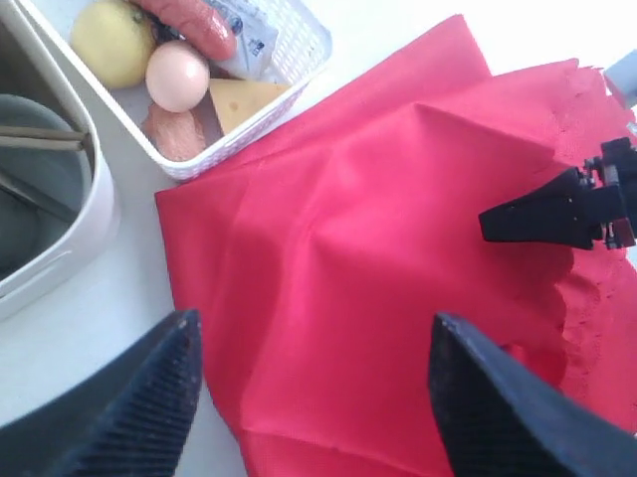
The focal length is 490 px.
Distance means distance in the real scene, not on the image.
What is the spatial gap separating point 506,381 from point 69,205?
316mm

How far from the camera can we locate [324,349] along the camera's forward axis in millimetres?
342

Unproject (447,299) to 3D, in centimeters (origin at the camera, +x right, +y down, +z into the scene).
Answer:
(9.5, 6.1, 35.8)

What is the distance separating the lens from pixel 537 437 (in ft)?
0.23

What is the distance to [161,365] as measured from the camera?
3.56 inches

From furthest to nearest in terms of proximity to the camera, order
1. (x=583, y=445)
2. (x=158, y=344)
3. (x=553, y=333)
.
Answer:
(x=553, y=333) > (x=158, y=344) > (x=583, y=445)

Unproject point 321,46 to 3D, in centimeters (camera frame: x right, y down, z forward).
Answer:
(0.4, -11.9, 34.2)

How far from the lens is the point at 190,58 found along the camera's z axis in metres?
0.34

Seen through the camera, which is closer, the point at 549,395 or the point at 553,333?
the point at 549,395

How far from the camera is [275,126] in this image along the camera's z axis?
1.338 feet

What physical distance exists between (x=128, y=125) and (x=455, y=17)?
0.31m

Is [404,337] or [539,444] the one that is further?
[404,337]

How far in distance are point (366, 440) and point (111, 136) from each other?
290 mm

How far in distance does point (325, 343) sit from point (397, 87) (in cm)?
22.2

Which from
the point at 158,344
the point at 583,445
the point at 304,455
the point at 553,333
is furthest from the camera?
the point at 553,333

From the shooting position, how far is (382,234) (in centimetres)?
35.9

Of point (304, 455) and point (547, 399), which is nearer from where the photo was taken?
point (547, 399)

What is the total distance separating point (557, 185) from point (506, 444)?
0.888 ft

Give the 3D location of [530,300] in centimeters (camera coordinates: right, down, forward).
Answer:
(16.4, 6.5, 38.0)

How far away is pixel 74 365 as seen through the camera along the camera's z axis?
0.34 metres

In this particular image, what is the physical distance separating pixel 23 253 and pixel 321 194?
0.642 ft

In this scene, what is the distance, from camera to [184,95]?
340 millimetres

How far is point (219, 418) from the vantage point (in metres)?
0.36
